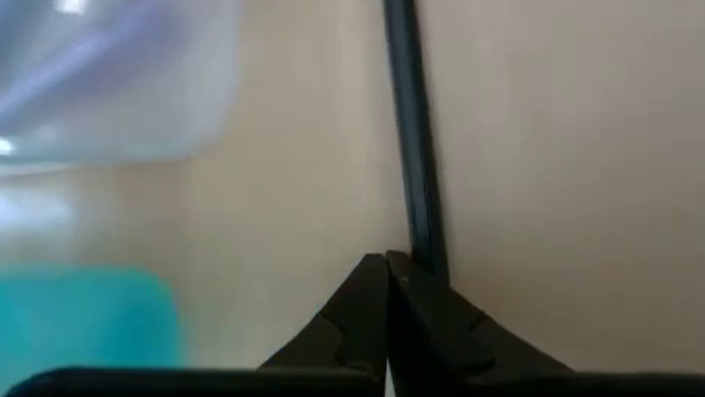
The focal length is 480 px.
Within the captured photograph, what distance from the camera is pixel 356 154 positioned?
0.10m

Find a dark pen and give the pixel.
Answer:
[406,99]

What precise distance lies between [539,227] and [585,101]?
0.02 meters

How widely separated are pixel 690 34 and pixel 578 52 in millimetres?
16

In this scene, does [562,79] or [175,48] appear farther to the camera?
[175,48]

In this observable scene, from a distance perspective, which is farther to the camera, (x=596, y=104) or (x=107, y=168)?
(x=107, y=168)

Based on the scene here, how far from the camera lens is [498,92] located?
3.48 inches

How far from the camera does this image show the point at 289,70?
0.341 ft

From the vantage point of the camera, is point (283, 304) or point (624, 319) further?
point (283, 304)

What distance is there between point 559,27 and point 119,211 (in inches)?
4.32

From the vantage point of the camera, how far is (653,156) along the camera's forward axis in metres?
0.08

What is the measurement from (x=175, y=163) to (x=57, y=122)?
45mm

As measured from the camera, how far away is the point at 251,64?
0.11 metres

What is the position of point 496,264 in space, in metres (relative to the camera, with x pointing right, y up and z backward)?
(0.027, -0.012, -0.091)

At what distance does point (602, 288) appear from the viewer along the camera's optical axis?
8.4cm

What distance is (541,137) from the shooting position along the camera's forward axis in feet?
0.28

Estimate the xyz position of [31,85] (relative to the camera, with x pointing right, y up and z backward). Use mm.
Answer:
(-93, 33, -136)

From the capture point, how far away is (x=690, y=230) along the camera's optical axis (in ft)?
0.26
